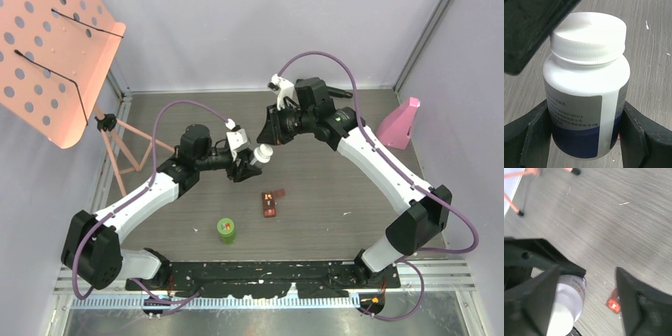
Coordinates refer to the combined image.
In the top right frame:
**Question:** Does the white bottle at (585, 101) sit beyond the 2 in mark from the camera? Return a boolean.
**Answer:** true

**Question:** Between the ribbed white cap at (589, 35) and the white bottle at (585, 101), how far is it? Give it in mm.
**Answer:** 32 mm

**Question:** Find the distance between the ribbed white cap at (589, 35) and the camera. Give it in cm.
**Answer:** 8.5 cm

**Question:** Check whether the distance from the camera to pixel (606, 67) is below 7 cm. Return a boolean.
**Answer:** false

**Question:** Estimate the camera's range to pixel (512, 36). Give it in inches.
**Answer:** 3.2 in

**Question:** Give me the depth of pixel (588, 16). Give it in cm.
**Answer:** 10.1 cm

